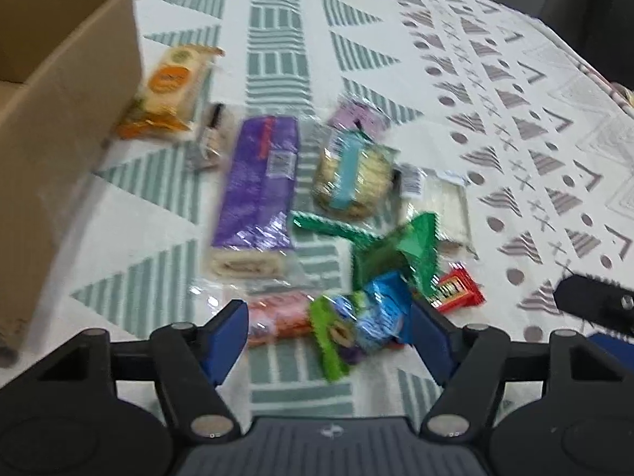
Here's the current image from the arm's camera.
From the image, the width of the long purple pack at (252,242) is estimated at four centimetres.
